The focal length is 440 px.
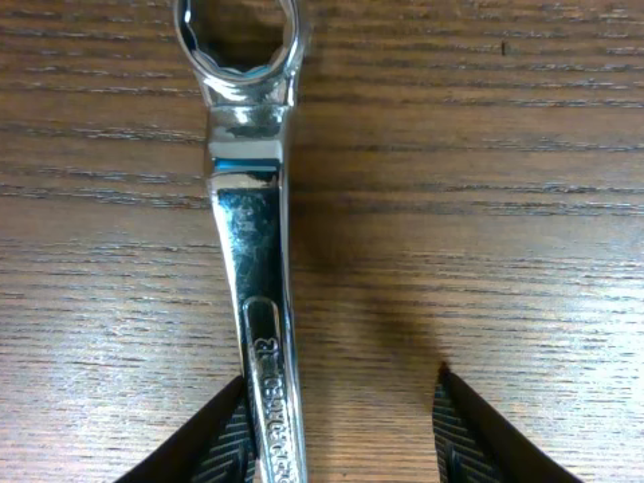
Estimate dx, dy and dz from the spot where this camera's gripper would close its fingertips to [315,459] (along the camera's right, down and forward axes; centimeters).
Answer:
(-0.7, 1.8, 0.9)

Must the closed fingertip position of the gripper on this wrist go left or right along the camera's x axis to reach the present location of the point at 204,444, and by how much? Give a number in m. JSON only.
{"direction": "left", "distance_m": 0.023}

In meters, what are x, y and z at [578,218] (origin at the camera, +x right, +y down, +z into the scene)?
(0.048, -0.004, 0.078)

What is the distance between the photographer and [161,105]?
0.248 feet

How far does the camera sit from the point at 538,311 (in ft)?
0.28

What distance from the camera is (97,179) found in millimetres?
81

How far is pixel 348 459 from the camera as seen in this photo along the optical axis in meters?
0.10

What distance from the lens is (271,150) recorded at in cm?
7.1

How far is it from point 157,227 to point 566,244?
3.05 inches

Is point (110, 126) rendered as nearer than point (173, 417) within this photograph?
Yes

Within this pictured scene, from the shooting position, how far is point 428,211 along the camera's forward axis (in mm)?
79

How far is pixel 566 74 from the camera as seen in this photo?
2.71 inches

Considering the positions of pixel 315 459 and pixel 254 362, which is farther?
pixel 315 459

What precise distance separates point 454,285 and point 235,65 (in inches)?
2.20

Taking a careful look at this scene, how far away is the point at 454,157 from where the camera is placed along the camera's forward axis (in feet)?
0.25

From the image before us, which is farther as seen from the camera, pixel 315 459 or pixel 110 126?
pixel 315 459

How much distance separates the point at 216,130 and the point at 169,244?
0.086 ft

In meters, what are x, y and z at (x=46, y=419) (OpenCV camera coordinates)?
(-0.063, 0.041, 0.104)

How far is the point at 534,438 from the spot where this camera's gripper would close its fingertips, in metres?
0.05

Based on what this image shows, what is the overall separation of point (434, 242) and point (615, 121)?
37mm

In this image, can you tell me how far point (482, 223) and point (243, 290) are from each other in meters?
0.04

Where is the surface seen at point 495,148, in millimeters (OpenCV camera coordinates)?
(30, -16, 74)

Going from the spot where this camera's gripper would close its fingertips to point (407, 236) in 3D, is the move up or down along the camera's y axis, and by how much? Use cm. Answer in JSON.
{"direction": "up", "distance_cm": 3.5}

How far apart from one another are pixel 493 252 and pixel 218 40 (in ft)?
0.20

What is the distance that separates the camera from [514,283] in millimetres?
83
